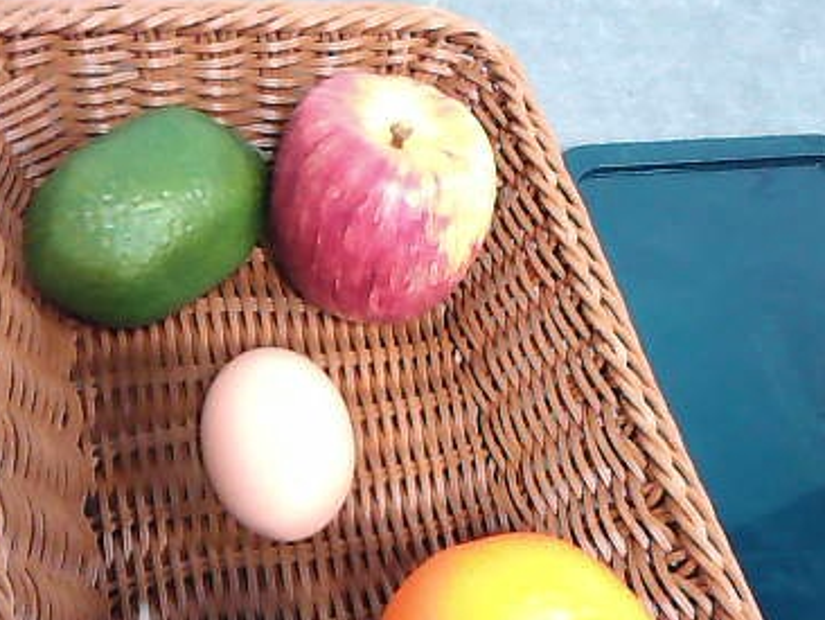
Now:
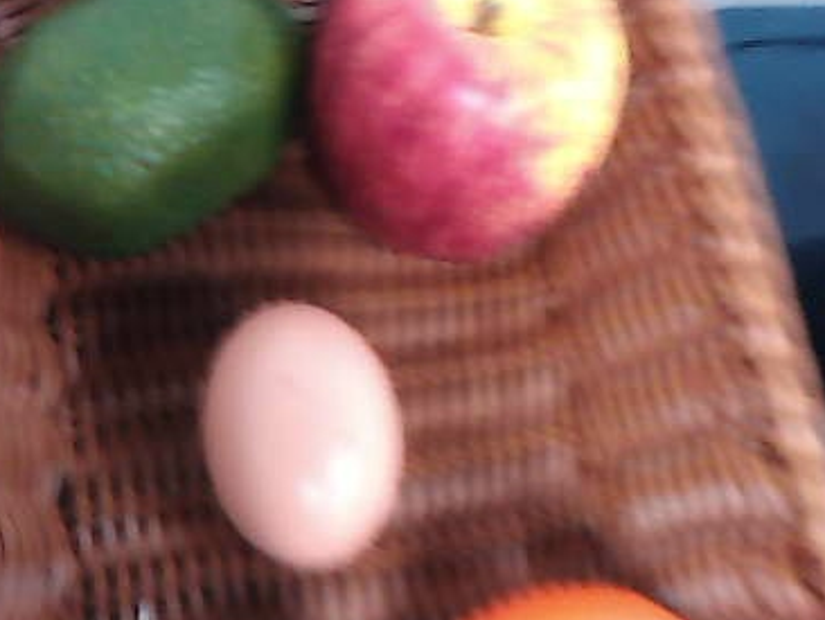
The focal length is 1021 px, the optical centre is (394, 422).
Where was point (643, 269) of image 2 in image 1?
[521, 320]
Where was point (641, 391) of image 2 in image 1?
[529, 406]
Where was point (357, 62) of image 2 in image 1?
[307, 169]
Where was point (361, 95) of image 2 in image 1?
[311, 192]
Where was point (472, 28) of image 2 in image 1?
[389, 143]
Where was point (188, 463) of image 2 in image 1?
[187, 481]
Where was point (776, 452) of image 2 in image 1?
[631, 430]
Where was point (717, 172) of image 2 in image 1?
[572, 241]
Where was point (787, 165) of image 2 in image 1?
[635, 257]
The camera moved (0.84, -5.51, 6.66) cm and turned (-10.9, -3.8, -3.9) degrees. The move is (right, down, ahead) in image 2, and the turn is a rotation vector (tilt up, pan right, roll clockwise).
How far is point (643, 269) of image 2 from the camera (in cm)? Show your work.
Same point in image 1: (521, 320)
Lens distortion: small
Corrected for the turn = (521, 320) rotated by (10.9, 3.8, 3.9) degrees = (611, 127)
Shift in y = 127 - 269 = -142 px
Pixels from centre = 127 - 422 = -295 px
Depth = (focal length * move down - pixels from centre * move ahead) / shift = (1021 * (-5.51) - (-295) * 6.66) / (-142) = (-5625.71 - (-1964.7)) / (-142) = -3661.01 / (-142) = 25.8 cm
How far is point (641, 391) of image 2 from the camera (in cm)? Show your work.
Same point in image 1: (529, 406)
Lens distortion: small
Corrected for the turn = (529, 406) rotated by (10.9, 3.8, 3.9) degrees = (610, 220)
Shift in y = 220 - 391 = -171 px
Pixels from centre = 220 - 422 = -202 px
Depth = (focal length * move down - pixels from centre * move ahead) / shift = (1021 * (-5.51) - (-202) * 6.66) / (-171) = (-5625.71 - (-1345.32)) / (-171) = -4280.39 / (-171) = 25.0 cm
